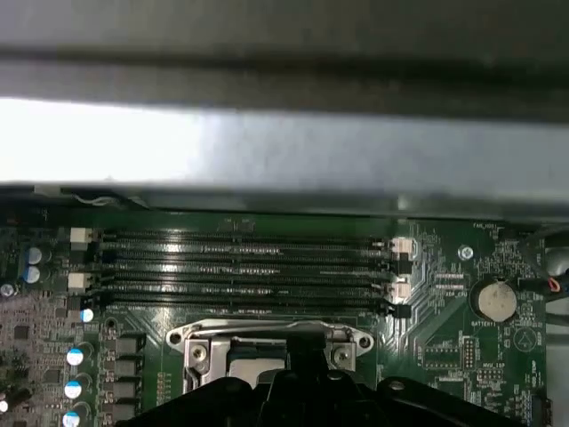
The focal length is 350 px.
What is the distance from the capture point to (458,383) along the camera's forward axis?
17.8 cm

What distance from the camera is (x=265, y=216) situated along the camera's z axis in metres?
0.177

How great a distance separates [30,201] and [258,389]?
13.3 cm

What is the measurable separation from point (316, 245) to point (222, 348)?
6.7 cm

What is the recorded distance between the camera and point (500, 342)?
0.591ft

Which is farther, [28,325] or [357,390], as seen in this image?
[28,325]

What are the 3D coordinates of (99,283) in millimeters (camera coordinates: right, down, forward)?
(-85, 30, 162)

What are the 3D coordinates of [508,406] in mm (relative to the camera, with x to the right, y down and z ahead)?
(115, 96, 178)

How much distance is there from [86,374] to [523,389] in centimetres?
21.9

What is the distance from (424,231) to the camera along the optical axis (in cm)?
18.1

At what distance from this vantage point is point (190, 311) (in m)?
0.174

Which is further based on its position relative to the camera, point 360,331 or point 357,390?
point 360,331

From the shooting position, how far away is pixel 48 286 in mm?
172

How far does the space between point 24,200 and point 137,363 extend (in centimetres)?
9.0

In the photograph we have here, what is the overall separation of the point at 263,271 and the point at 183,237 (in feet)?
0.141

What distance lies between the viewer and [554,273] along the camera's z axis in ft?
0.646

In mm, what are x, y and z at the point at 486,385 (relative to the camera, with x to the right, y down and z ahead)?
(105, 86, 178)

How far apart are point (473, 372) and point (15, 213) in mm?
244

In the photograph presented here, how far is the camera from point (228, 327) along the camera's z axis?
17.2 centimetres

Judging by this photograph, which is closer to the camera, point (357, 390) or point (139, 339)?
point (357, 390)

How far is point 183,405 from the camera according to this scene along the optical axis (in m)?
0.097
